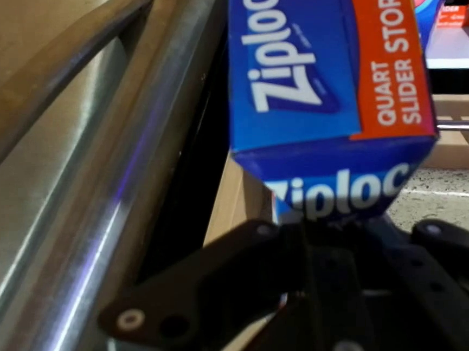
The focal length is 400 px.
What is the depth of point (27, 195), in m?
0.273
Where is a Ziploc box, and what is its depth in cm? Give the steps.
Location: (333, 124)
Edge pixels: (230, 93), (428, 90)
Size in pixels = √((428 - 230)² + (93 - 90)²) = 198 px
Real size ≈ 4.8 cm
Depth = focal length × real size / size in pixels = 400 × 4.8 / 198 = 9.7 cm
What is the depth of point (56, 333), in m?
0.230
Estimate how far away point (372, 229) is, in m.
0.122
